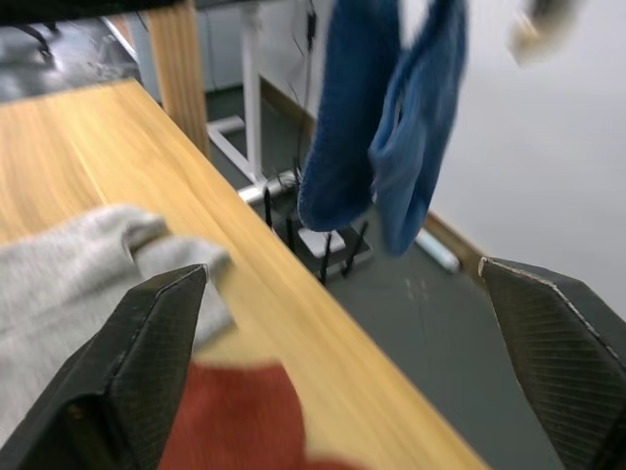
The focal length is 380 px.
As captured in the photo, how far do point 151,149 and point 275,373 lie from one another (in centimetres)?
28.5

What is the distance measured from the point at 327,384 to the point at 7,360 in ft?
0.586

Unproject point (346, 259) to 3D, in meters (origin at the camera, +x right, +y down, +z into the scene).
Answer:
(0.089, 0.080, 1.051)

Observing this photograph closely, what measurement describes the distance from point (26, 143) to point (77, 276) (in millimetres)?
233

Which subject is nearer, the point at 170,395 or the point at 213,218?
the point at 170,395

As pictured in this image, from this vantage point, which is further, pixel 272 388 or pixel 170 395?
pixel 272 388

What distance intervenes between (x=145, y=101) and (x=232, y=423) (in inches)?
16.27

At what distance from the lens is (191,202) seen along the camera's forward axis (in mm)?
336

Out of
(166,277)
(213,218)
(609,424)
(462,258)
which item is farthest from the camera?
(462,258)

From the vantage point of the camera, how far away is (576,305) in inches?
2.76

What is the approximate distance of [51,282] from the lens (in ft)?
0.845

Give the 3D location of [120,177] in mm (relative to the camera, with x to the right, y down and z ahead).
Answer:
(-184, -50, 361)

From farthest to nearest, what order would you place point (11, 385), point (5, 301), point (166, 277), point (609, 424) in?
point (5, 301)
point (11, 385)
point (166, 277)
point (609, 424)

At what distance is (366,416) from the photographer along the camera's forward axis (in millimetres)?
212

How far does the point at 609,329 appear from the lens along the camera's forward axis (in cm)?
6.4

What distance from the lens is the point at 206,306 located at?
0.247m

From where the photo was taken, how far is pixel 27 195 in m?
0.337

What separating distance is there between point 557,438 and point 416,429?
0.152 metres

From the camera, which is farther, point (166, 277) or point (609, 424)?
point (166, 277)

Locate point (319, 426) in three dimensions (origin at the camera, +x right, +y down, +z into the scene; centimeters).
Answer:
(0.3, 10.7, 20.7)

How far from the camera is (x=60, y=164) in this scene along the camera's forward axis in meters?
0.371

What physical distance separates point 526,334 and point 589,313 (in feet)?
0.057

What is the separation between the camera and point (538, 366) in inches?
3.09
